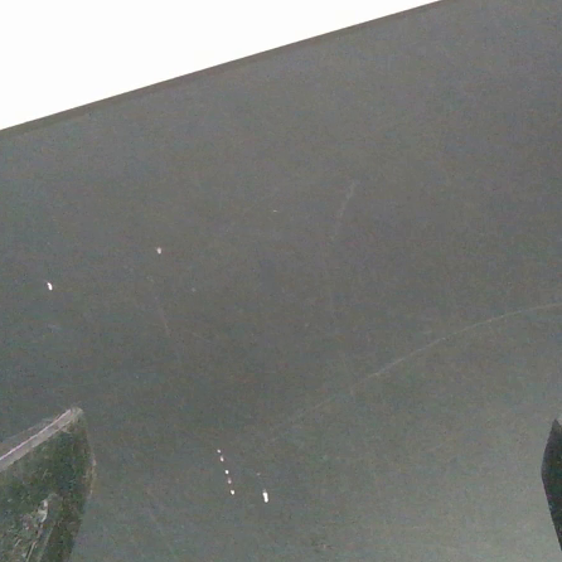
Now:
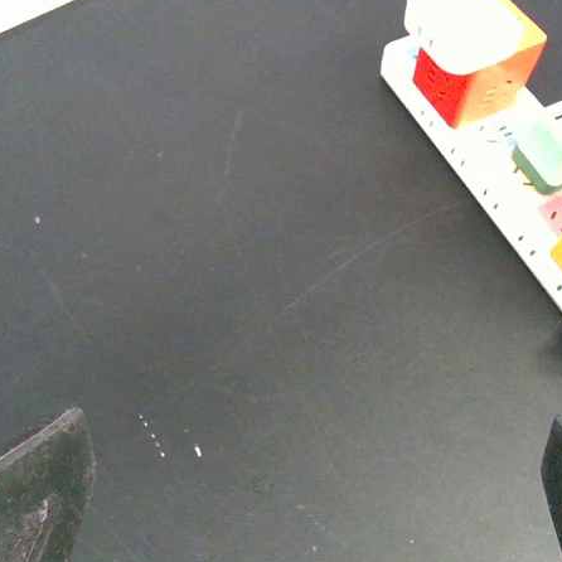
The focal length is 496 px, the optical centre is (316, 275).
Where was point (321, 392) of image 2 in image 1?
[391, 465]
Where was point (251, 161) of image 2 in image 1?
[357, 231]
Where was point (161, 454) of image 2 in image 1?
[231, 491]
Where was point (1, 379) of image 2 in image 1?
[103, 389]
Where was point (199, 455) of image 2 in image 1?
[266, 501]
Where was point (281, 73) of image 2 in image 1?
[396, 155]
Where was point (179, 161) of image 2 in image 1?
[292, 220]
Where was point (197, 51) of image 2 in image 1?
[323, 123]
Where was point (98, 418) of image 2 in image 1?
[180, 444]
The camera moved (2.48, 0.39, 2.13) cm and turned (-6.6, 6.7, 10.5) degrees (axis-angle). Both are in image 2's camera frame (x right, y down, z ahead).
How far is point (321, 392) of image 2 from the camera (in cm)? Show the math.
Match in image 1: (391, 465)
Lens distortion: small
Corrected for the turn = (391, 465) rotated by (6.6, -6.7, -10.5) degrees = (358, 389)
Disparity in x = 358 - 321 = 37 px
Pixels from centre = 358 - 316 = 42 px
Depth = (focal length · move right - pixels from centre · move ahead) / disparity = (496 · 2.48 - 42 · 2.13) / 37 = (1230.08 - 89.46) / 37 = 1140.62 / 37 = 30.8 cm
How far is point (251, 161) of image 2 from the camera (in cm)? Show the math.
Match in image 1: (357, 231)
Lens distortion: small
Corrected for the turn = (357, 231) rotated by (6.6, -6.7, -10.5) degrees = (285, 171)
Disparity in x = 285 - 251 = 34 px
Pixels from centre = 285 - 316 = -31 px
Depth = (focal length · move right - pixels from centre · move ahead) / disparity = (496 · 2.48 - (-31) · 2.13) / 34 = (1230.08 - (-66.03)) / 34 = 1296.11 / 34 = 38.1 cm
